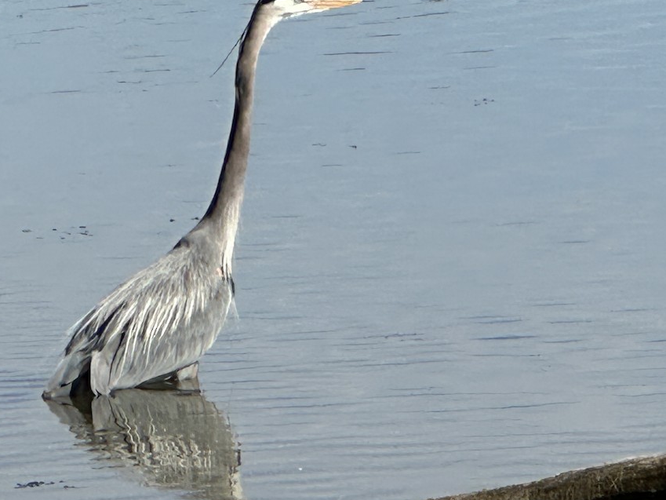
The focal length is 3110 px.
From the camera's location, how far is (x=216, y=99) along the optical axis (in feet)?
73.9

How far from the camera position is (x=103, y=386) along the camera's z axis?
1405 centimetres

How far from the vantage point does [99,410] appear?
45.9 feet

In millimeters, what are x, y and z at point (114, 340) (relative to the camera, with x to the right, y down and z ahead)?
(-997, 412, 14191)

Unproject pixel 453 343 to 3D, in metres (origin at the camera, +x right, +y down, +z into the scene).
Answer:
(0.55, 0.43, 14.25)

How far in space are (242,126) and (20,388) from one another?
1.86 metres

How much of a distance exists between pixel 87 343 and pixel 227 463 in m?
2.15

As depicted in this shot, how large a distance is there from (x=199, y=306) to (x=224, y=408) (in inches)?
51.5

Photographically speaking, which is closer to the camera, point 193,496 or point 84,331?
point 193,496

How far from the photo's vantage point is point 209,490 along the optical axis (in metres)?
11.7

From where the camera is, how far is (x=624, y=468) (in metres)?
7.93

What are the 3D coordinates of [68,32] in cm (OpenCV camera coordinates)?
(-228, -187, 2671)

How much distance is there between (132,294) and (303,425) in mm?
2058

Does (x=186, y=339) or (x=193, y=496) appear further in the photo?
(x=186, y=339)

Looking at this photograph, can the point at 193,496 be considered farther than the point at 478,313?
No

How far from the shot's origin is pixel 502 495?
825cm

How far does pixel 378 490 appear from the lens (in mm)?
11232

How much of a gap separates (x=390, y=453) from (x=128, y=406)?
255cm

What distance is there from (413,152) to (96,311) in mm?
5516

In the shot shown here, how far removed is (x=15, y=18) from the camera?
2793 centimetres

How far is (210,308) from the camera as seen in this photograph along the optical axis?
48.1 feet
